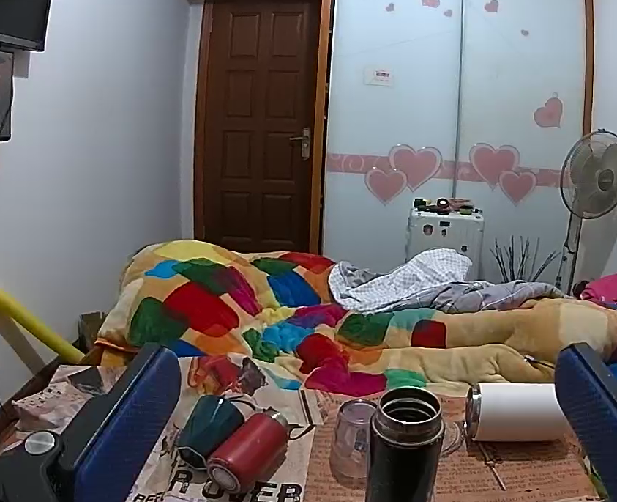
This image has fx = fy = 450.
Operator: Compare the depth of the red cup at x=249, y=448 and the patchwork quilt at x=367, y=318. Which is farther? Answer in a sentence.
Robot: Comparing the patchwork quilt at x=367, y=318 and the red cup at x=249, y=448, the more distant object is the patchwork quilt.
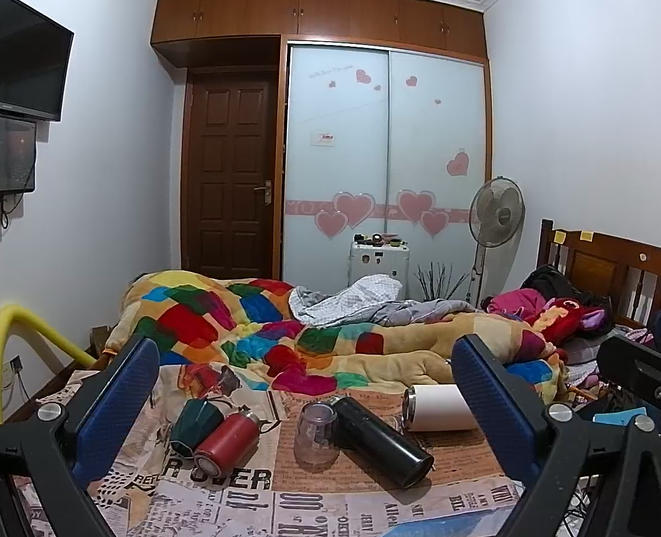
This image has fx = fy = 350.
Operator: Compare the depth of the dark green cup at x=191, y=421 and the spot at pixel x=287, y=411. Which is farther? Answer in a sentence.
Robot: Comparing the spot at pixel x=287, y=411 and the dark green cup at x=191, y=421, the more distant object is the spot at pixel x=287, y=411.
